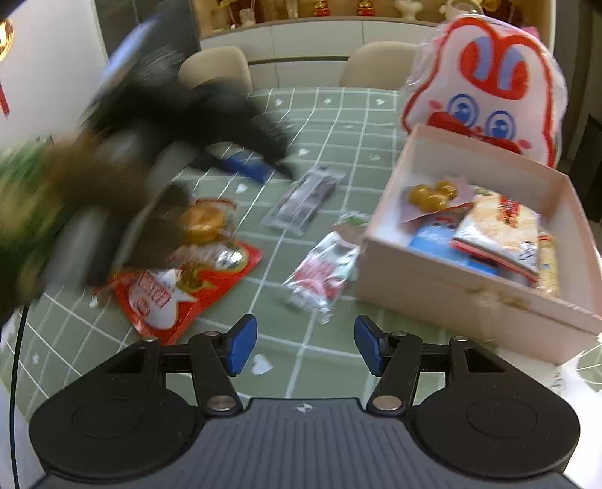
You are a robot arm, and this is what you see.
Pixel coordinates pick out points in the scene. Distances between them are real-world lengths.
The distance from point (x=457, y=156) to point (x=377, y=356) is 27 centimeters.
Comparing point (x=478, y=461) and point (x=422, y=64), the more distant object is point (x=422, y=64).
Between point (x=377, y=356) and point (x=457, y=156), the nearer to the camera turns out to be point (x=377, y=356).
